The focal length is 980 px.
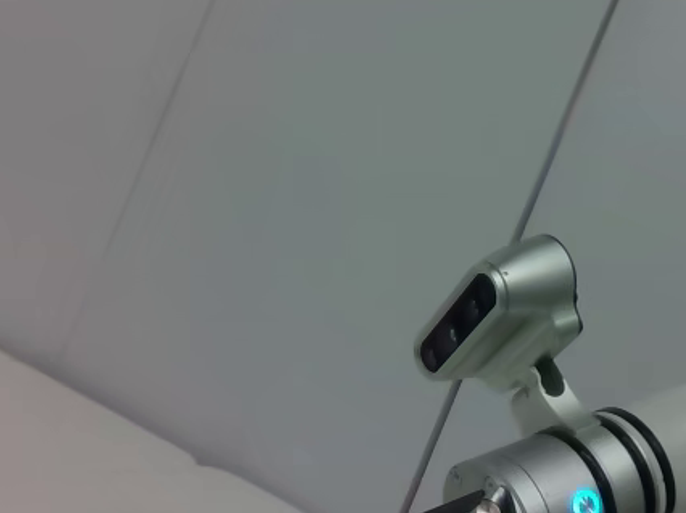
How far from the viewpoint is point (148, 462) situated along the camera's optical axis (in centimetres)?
83.4

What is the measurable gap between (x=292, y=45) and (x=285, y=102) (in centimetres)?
5.6

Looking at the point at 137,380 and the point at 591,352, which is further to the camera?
the point at 137,380

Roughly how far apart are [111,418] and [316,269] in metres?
0.234

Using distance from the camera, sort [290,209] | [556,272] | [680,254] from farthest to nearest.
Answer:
[290,209]
[680,254]
[556,272]

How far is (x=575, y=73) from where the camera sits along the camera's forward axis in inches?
33.36

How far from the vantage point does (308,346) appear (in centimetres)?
90.8

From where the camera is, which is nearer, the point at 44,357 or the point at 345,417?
the point at 345,417

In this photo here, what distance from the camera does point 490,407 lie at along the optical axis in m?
0.836

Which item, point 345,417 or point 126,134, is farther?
point 126,134

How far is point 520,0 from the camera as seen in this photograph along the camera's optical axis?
0.874 metres

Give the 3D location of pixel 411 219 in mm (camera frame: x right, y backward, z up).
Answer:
(62, -885, 34)

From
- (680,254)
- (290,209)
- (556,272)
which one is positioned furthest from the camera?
(290,209)

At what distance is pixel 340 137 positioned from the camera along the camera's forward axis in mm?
923

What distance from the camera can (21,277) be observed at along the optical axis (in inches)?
40.88

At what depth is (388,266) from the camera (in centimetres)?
88.7

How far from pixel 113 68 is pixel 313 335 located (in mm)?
363

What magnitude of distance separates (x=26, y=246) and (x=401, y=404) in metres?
0.442

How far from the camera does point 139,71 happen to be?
1.019 meters

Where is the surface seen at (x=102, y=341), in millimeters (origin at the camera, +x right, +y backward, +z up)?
(-239, -992, -85)

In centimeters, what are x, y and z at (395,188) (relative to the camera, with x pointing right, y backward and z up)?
(4.8, -89.5, 6.2)

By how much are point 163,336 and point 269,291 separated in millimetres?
120

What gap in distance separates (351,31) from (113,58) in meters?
0.266
